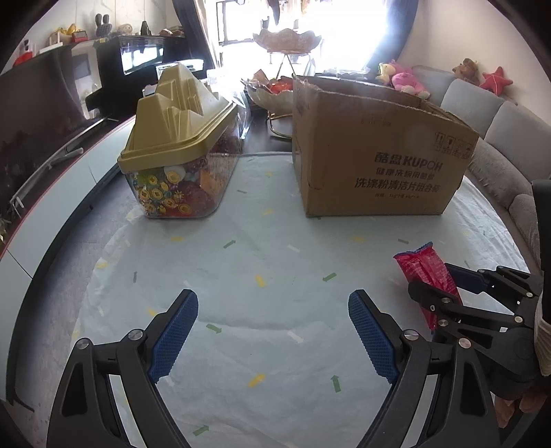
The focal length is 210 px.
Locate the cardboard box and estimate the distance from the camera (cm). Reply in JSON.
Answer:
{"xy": [379, 158], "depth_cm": 19.0}

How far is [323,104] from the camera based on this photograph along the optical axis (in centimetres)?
15.3

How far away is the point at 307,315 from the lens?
0.171m

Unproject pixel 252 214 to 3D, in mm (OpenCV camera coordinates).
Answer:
(-25, -25, 261)

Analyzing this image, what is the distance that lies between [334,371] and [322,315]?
5.1 cm

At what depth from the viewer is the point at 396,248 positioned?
218 mm

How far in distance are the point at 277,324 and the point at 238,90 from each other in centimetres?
57.8

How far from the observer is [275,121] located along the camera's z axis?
50.2cm

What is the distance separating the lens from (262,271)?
0.669ft

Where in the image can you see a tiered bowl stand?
(276, 92)

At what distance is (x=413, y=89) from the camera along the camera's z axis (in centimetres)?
138.8

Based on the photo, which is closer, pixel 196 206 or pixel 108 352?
pixel 108 352

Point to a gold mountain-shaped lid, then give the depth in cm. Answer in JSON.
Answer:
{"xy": [172, 135], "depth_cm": 18.8}

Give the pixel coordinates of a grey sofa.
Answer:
(499,138)

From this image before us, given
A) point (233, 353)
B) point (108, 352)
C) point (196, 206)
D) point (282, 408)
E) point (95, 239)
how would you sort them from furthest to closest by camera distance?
point (95, 239) → point (196, 206) → point (233, 353) → point (282, 408) → point (108, 352)

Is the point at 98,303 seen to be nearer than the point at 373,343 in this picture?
No

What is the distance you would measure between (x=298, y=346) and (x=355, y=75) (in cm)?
221.9

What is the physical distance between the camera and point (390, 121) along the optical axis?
0.158 m

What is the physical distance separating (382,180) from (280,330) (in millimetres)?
189

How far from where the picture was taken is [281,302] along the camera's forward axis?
0.181 meters

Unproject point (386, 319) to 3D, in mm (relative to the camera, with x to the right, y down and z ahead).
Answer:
(51, 38, 79)
